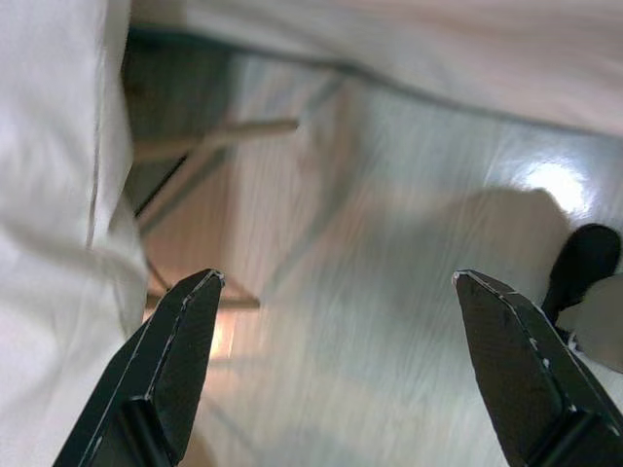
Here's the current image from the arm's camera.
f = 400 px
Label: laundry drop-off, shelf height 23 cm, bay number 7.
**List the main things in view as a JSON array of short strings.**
["gripper fingers", "white fabric", "floor", "thin wooden bars", "rounded black object"]

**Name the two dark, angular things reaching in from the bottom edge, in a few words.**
Gripper fingers

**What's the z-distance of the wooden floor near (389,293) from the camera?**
about 712 mm

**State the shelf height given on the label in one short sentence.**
The shelf height is 23 cm.

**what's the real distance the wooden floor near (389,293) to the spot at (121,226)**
about 514 mm

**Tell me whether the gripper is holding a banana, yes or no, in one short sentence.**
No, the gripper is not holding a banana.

